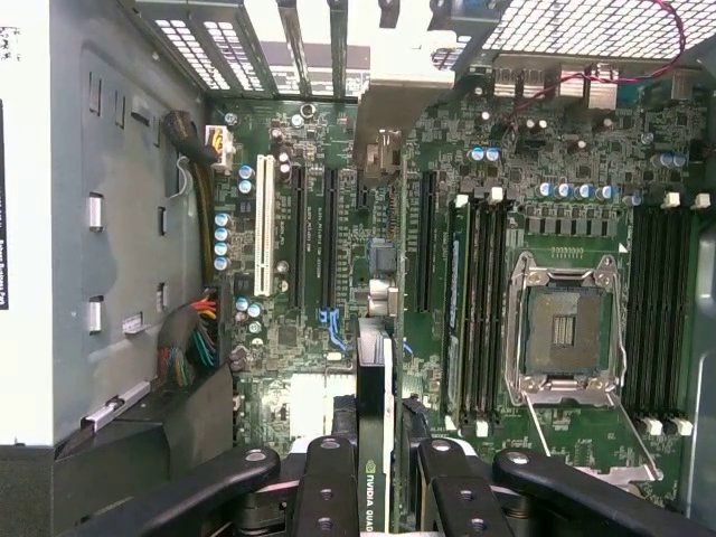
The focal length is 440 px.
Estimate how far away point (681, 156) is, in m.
0.28
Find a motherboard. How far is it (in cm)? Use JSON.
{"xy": [543, 220], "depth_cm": 28.3}
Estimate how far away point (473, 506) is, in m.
0.08
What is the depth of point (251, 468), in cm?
9.3
